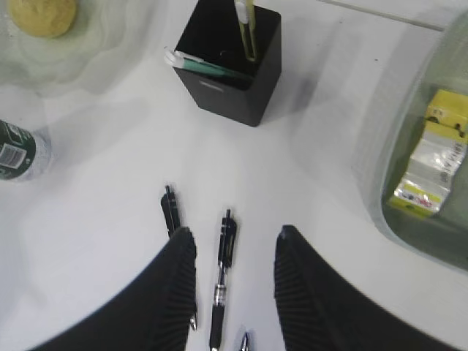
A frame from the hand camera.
Input: What's the camera's distance to the waste paper at column 431, row 164?
Output: 32 cm
Input: Report the distance the pen holder at column 230, row 61 lies ahead of the fingertips along the gripper's heading.
Output: 31 cm
Input: How much more forward travel do the fingers need to be level with the pear at column 40, row 14?
Output: 34 cm
Input: How much left-right adjustment before the fingers are lined up with the pear at column 40, row 14?
Output: left: 21 cm
Input: The waste paper at column 431, row 164 sideways from the fingers: how far?
Output: right: 18 cm
